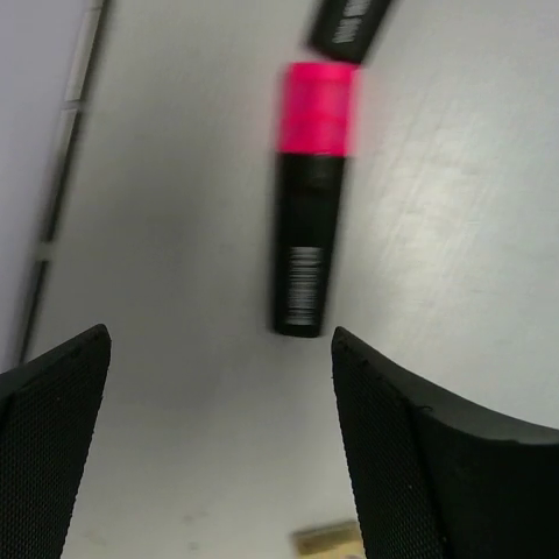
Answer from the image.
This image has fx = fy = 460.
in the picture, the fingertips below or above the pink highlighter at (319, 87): below
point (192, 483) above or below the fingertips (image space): below
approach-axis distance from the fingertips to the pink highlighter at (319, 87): 0.078 meters
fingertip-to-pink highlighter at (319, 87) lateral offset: right 0.035 meters
